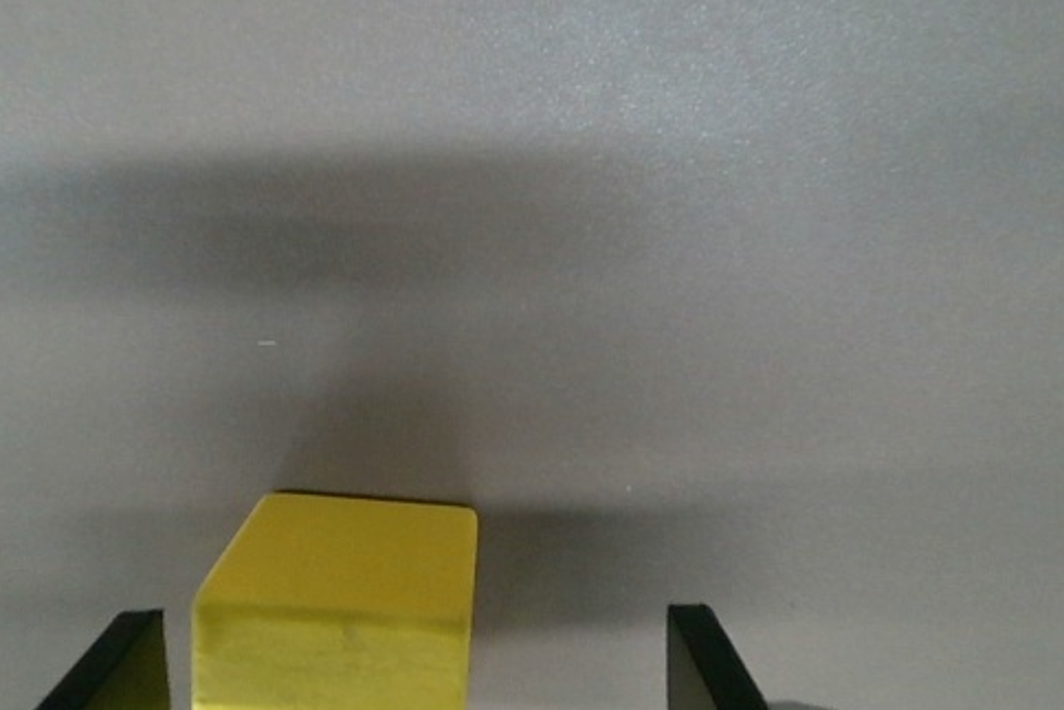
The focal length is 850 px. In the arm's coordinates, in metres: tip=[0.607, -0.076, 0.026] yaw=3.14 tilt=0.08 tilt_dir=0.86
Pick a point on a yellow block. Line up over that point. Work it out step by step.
Yellow block: at (341, 664)
Where the gripper would land: (417, 623)
Error right in the picture ~ -0.012 m
Error up in the picture ~ 0.001 m
Picture right, in the arm's axes = (cos(yaw), sin(yaw)) = (cos(3.14), sin(3.14)) = (-1.000, 0.002)
Picture up, in the arm's axes = (-sin(yaw), cos(yaw)) = (-0.002, -1.000)
Move = error right * picture right + error up * picture up = -0.012 * (-1.000, 0.002) + 0.001 * (-0.002, -1.000) = (0.012, -0.001) m
Goal = tip + move = (0.607, -0.076) + (0.012, -0.001) = (0.619, -0.077) m
Length of the move = sqrt(0.012**2 + (-0.001)**2) = 0.012 m
Lined up before moving (within 0.02 m)? 0.012 < 0.02, so yes
